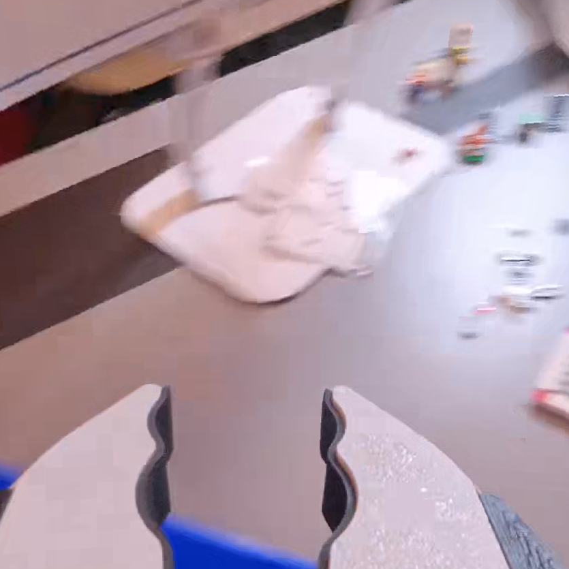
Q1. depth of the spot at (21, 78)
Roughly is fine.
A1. Close to 253 mm.

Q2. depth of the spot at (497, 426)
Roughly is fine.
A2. Close to 317 mm.

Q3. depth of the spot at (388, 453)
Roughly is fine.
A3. Close to 99 mm.

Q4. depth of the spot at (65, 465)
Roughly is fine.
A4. Close to 91 mm.

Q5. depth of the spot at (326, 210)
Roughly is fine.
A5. Close to 440 mm.

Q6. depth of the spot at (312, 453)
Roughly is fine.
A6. Close to 305 mm.

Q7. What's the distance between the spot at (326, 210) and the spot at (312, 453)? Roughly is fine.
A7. Just about 198 mm.

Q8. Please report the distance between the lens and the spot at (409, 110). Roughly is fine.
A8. 544 mm, roughly.

